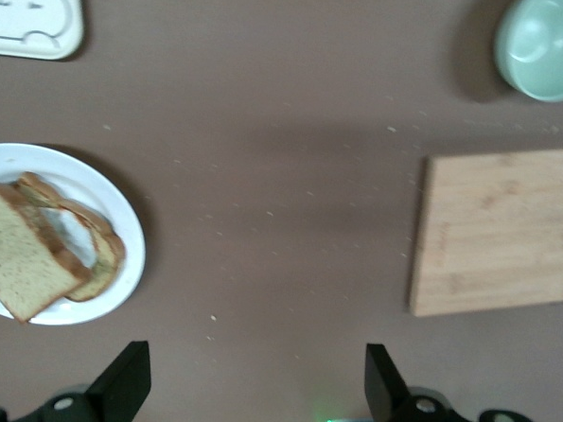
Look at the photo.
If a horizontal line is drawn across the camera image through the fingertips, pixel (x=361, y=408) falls below it.
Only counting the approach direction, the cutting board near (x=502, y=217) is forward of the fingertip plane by 32cm.
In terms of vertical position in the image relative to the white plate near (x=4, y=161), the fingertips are further down.
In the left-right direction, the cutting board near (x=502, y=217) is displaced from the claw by 30cm to the right.
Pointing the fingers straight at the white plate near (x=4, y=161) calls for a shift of 28cm to the left and 9cm up.
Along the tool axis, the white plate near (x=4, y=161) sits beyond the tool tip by 22cm.
